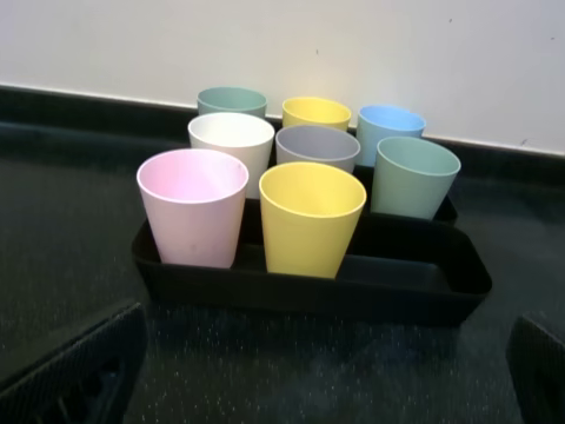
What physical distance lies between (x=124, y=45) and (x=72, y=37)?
62 millimetres

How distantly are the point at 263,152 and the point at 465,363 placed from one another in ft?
0.76

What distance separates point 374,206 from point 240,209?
0.15 meters

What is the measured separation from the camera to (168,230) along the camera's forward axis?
261 mm

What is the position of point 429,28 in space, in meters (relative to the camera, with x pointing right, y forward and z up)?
(0.165, 0.417, 0.206)

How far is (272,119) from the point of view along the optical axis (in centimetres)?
48.8

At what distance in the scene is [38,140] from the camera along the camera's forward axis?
492 millimetres

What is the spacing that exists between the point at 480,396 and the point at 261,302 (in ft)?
0.53

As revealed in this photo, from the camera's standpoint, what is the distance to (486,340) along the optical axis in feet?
0.91

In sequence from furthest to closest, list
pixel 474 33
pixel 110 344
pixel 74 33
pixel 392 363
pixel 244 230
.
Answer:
pixel 74 33 > pixel 474 33 > pixel 244 230 > pixel 392 363 > pixel 110 344

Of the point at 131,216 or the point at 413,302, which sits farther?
the point at 131,216

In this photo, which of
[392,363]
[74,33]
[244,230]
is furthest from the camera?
[74,33]

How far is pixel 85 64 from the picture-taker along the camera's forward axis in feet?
1.59

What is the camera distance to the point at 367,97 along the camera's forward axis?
471 millimetres

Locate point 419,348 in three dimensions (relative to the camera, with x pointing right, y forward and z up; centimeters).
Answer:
(10.0, 27.0, -9.9)

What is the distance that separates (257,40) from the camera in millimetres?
448

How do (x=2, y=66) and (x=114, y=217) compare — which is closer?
(x=114, y=217)

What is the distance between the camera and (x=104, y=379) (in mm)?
88

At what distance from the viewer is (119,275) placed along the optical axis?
30.9cm

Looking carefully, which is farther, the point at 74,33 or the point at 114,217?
the point at 74,33

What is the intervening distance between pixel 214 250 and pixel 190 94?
28.7 centimetres

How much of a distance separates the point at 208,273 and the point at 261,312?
0.175ft

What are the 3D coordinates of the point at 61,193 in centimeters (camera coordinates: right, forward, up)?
(-22.4, 40.1, 1.9)
